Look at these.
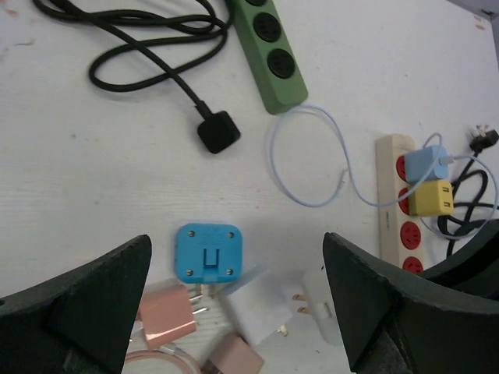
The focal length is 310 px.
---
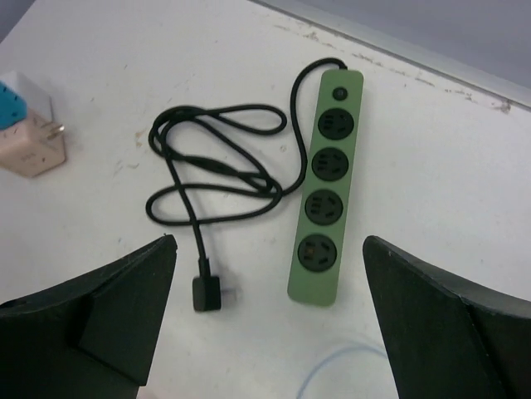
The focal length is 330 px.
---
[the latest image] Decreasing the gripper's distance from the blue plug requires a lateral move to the left.
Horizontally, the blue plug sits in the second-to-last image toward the right.
